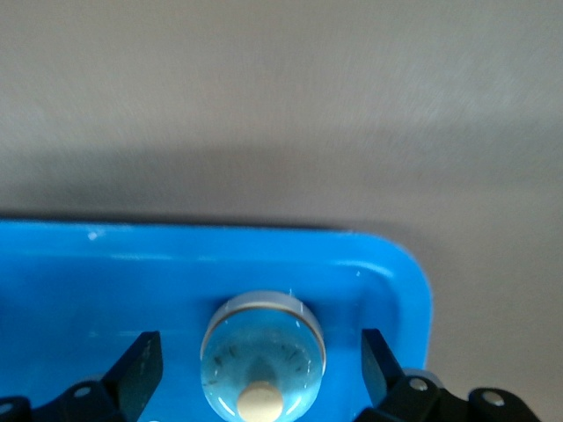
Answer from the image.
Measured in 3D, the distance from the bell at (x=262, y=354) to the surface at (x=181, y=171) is 92 millimetres.
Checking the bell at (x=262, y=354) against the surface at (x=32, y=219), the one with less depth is the bell at (x=262, y=354).
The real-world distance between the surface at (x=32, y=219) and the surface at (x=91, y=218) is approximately 30 millimetres.
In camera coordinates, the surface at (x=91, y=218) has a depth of 170 millimetres.
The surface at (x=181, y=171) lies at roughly 165 millimetres from the camera.
